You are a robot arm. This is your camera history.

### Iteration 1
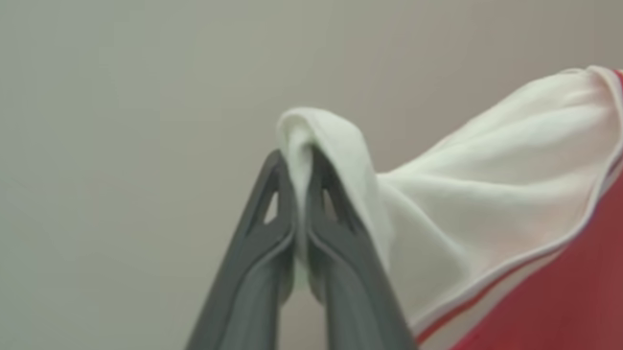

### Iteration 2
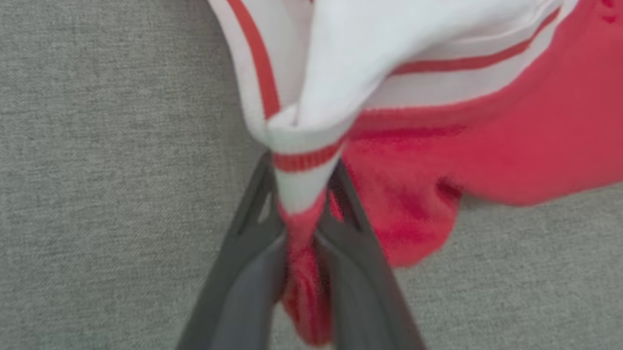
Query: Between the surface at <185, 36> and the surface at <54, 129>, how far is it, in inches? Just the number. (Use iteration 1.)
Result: 3.3
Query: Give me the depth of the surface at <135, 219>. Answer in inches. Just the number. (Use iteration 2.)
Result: 6.0
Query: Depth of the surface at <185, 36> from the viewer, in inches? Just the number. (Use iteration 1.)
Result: 9.1
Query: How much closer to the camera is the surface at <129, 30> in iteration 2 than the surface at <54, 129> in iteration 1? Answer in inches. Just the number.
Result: 2.7
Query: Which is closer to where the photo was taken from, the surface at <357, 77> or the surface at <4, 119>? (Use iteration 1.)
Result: surface at <4, 119>
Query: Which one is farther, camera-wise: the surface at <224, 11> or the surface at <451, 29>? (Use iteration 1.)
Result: surface at <451, 29>
